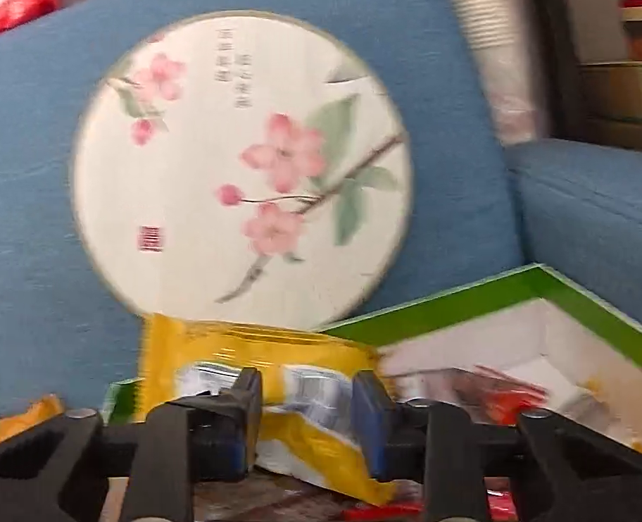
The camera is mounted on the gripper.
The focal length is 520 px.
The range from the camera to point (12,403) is 0.295 m.
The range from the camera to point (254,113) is 0.276 m.
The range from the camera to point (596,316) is 0.243 m.
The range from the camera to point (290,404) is 0.130 m.
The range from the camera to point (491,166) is 0.316 m.
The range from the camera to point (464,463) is 0.073 m.
